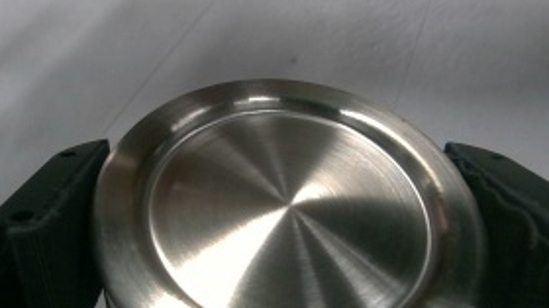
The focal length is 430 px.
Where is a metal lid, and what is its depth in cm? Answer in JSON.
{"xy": [291, 252], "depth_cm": 7.8}
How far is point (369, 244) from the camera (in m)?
0.079
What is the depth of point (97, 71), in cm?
17.0
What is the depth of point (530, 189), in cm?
8.2
